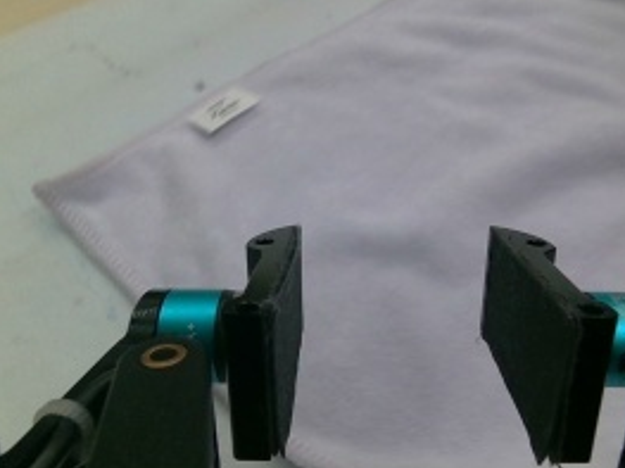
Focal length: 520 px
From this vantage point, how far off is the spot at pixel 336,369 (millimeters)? 165 millimeters
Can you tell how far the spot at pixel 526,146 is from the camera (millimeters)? 222 millimeters
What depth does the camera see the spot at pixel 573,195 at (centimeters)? 20.8 centimeters
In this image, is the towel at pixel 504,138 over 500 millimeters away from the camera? no
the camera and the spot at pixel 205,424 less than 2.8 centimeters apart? no
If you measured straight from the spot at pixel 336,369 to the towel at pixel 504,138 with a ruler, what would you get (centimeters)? 13.0 centimeters
